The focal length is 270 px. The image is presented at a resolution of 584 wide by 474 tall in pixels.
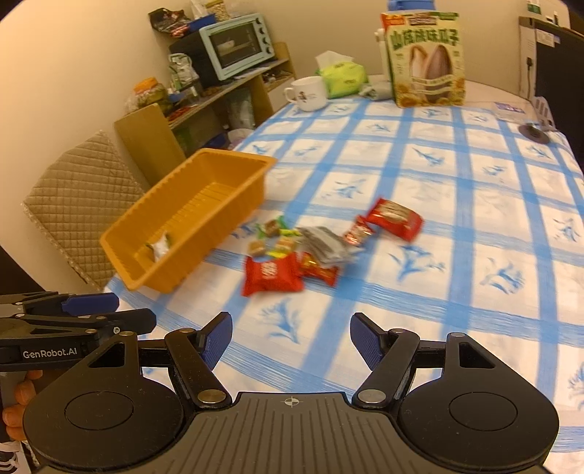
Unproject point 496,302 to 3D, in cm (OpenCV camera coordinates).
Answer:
(21.5, 5.2, 22.4)

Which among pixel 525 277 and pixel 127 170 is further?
pixel 127 170

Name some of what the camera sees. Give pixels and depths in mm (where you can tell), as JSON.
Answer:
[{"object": "big red packet", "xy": [271, 274], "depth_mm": 299}, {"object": "toaster oven", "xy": [238, 43], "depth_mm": 1065}, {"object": "orange tray", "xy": [233, 160], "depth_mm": 446}, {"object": "white-and-green packet", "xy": [158, 247]}]

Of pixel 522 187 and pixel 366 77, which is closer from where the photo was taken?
pixel 522 187

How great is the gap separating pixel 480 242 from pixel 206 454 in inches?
13.58

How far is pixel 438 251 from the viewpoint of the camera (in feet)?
0.937

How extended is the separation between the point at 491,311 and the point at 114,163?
1.168 m

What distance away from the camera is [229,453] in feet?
0.130

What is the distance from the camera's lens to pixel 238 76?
1113 millimetres

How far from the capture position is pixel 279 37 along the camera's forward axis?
1.167m

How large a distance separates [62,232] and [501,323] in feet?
3.782

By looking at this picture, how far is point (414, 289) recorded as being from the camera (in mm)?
266

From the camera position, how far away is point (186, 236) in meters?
0.321

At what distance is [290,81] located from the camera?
132.5 centimetres

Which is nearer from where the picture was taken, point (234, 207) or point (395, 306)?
point (395, 306)

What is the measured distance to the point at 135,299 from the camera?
1.208ft

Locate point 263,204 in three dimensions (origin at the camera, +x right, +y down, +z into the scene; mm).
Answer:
(-45, -77, 432)

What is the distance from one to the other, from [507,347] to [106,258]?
1.165 metres
